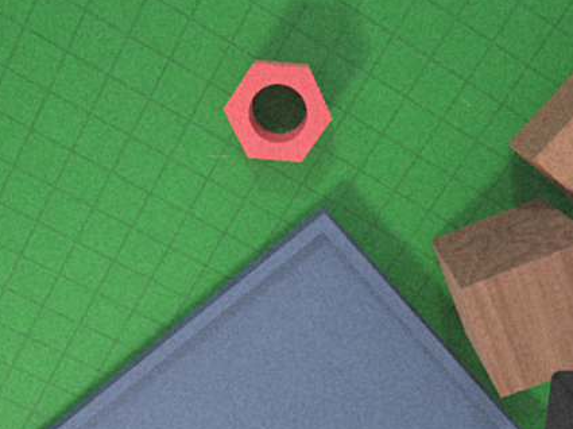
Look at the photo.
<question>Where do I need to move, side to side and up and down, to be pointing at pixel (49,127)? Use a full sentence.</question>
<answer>The lateral and vertical move bringing the gripper in line with pixel (49,127) is 82 millimeters left and 34 millimeters up.</answer>
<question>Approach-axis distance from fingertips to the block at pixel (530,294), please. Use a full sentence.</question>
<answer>Counting only the direction the gripper points, the block at pixel (530,294) is ahead of the jaw tips by 91 millimeters.</answer>
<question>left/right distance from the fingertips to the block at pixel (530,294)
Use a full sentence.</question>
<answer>To be in line with the block at pixel (530,294), the fingertips should slide 85 millimeters right.</answer>
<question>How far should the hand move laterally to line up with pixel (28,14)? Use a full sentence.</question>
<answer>The horizontal offset in the image from the tool tip to pixel (28,14) is 84 millimeters left.</answer>
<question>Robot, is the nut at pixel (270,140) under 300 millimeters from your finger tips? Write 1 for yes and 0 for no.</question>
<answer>1</answer>
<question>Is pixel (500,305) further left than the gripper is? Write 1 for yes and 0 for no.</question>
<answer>0</answer>
